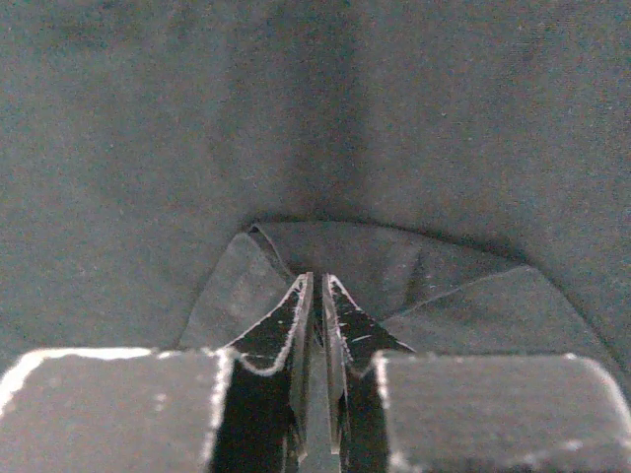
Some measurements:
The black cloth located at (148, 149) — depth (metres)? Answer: Close to 0.181 metres.
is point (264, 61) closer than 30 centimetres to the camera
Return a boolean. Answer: true
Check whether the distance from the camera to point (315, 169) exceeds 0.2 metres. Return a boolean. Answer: false
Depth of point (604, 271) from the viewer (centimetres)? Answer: 15.5 centimetres, roughly.
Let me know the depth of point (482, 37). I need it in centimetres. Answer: Point (482, 37) sits about 13.6 centimetres away.
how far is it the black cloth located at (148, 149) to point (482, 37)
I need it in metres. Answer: Roughly 0.150 metres.
